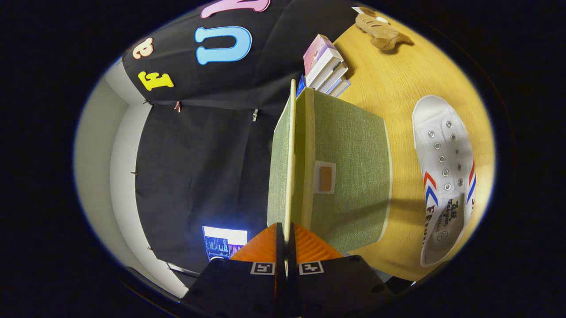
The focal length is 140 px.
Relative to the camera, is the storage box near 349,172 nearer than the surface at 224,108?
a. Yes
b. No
a
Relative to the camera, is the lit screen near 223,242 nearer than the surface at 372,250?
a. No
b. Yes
a
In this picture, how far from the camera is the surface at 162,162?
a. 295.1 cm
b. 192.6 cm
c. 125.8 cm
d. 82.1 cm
d
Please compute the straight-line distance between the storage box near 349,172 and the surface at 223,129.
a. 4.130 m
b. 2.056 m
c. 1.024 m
c
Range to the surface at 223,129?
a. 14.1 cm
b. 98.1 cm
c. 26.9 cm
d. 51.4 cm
b
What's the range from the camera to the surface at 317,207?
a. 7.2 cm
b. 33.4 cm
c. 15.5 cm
c
